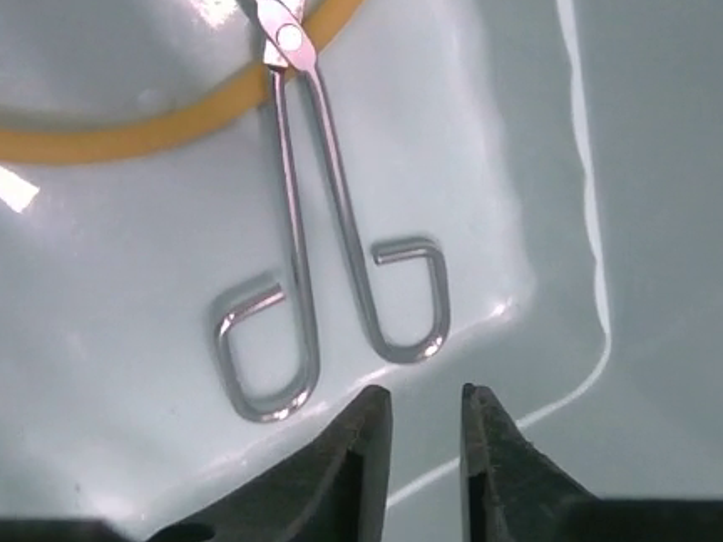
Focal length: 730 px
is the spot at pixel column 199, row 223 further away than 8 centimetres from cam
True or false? true
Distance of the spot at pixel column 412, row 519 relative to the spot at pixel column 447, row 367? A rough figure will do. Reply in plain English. My estimate is 5 centimetres.
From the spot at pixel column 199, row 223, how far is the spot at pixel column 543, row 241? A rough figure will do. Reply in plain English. About 10 centimetres apart.
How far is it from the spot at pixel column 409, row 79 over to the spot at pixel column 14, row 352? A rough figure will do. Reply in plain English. The distance is about 13 centimetres.
